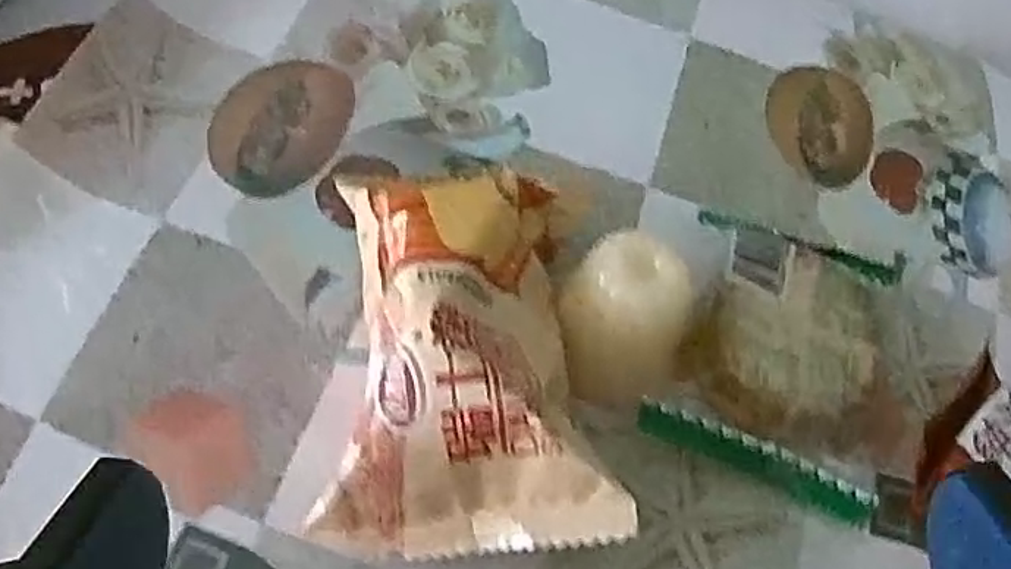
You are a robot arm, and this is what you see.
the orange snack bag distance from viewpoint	6.8 inches
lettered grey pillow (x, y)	can't see any lettered grey pillow
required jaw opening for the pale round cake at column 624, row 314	1.3 inches
